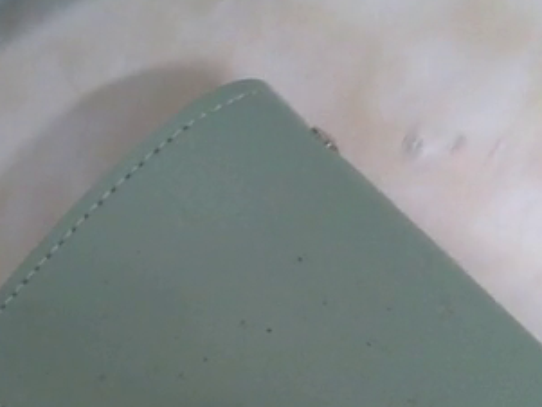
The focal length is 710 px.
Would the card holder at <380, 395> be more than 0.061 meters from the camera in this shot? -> Yes.
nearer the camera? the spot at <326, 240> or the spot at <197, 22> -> The spot at <326, 240>.
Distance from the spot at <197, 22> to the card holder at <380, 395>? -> 0.088 meters.
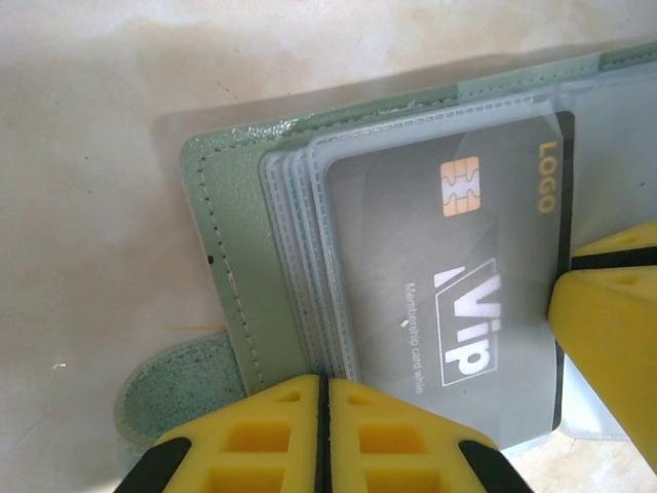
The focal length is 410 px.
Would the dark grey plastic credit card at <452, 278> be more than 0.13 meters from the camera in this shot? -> No.
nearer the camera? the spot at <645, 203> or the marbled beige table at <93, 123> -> The marbled beige table at <93, 123>.
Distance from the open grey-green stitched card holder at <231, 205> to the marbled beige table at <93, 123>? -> 0.027 meters.
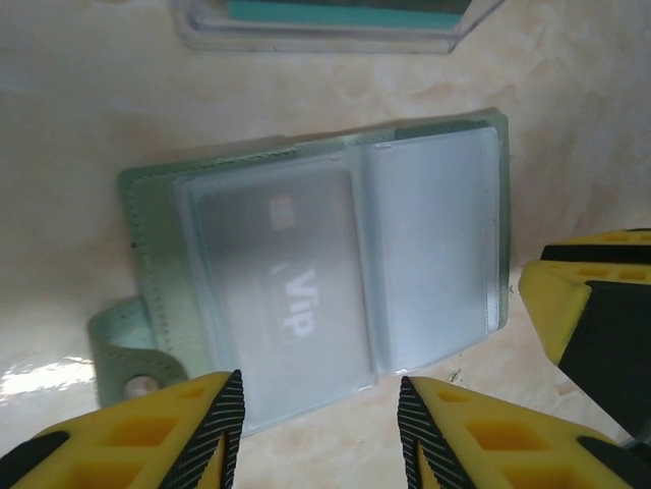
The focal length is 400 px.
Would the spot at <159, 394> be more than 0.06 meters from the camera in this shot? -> Yes.
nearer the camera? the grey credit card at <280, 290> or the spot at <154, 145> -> The spot at <154, 145>.
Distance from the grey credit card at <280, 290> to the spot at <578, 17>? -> 0.190 meters.
